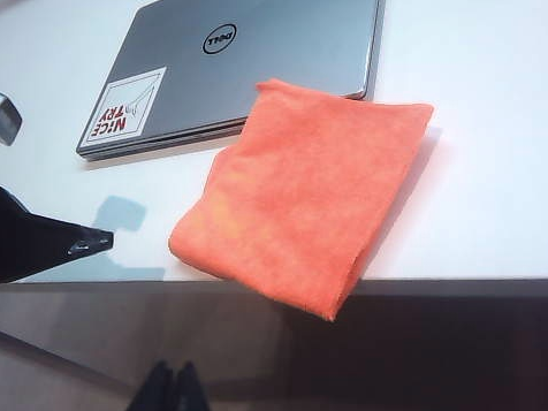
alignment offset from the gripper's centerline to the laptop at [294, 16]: right: 6.3 centimetres, down: 4.1 centimetres
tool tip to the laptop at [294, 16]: 43.7 centimetres
